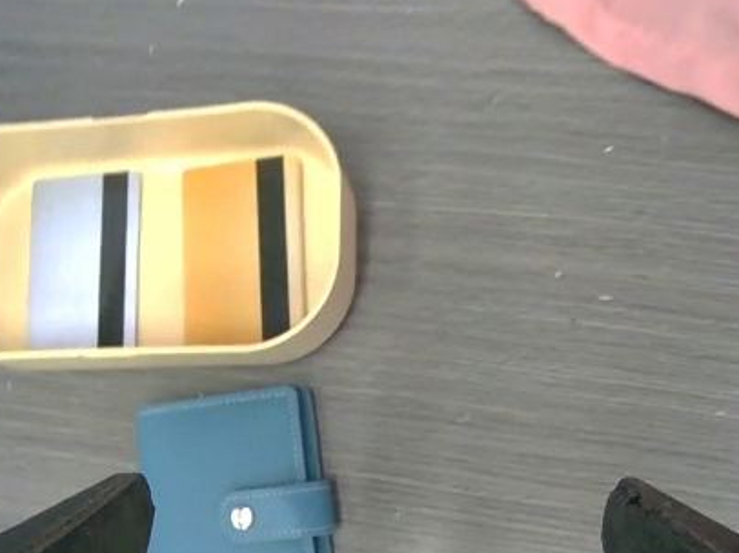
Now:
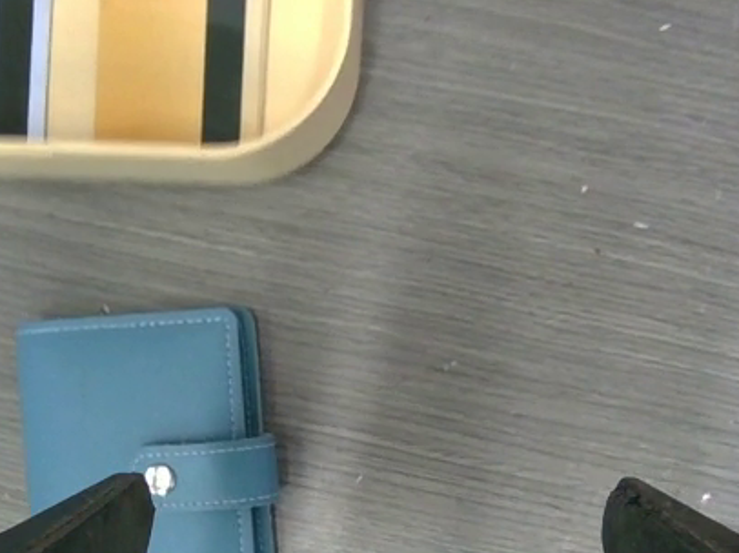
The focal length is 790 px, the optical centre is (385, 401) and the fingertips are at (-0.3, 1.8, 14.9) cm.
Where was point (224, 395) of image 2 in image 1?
[289, 451]
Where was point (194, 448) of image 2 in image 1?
[267, 491]
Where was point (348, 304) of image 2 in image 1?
[382, 378]
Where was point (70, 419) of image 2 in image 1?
[175, 476]
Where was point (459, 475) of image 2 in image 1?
[477, 505]
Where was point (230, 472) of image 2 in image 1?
[295, 509]
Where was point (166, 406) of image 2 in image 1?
[245, 461]
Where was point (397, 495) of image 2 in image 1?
[429, 525]
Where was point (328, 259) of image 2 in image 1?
[365, 344]
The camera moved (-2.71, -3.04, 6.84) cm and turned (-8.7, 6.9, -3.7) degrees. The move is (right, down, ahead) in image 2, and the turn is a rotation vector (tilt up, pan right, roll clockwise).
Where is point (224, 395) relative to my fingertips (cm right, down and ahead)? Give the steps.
Match in image 1: (289, 451)
Lens distortion: small
With the camera's turn undone = (289, 451) rotated by (8.7, -6.9, 3.7) degrees = (191, 321)
Disparity in y = 321 - 395 = -74 px
Pixels from centre = 321 - 401 = -80 px
Depth = (focal length · move down - pixels from centre · move ahead) / disparity = (790 · (-3.04) - (-80) · 6.84) / (-74) = (-2401.6 - (-547.2)) / (-74) = -1854.4 / (-74) = 25.1 cm
Right of the camera = (x - centre x) · depth / focal length = (224 - 385) · 25.1 / 790 = -5.1 cm
Down from the camera = (y - centre y) · depth / focal length = (395 - 401) · 25.1 / 790 = -0.2 cm
From the fingertips = (right, down, depth) - fingertips = (-5.1, -0.2, 25.1) - (-0.3, 1.8, 14.9) = (-4.8, -2.0, 10.2) cm
Between the fingers? no
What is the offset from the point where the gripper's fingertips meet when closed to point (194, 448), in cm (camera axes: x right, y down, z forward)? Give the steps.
Match in image 1: (267, 491)
Lens distortion: small
With the camera's turn undone = (267, 491) rotated by (8.7, -6.9, 3.7) degrees = (166, 360)
Disparity in y = 360 - 448 = -88 px
Pixels from centre = 360 - 401 = -41 px
Depth = (focal length · move down - pixels from centre · move ahead) / disparity = (790 · (-3.04) - (-41) · 6.84) / (-88) = (-2401.6 - (-280.44)) / (-88) = -2121.16 / (-88) = 24.1 cm
Right of the camera = (x - centre x) · depth / focal length = (194 - 385) · 24.1 / 790 = -5.8 cm
Down from the camera = (y - centre y) · depth / focal length = (448 - 401) · 24.1 / 790 = 1.4 cm
From the fingertips = (right, down, depth) - fingertips = (-5.8, 1.4, 24.1) - (-0.3, 1.8, 14.9) = (-5.5, -0.4, 9.2) cm
Between the fingers? no
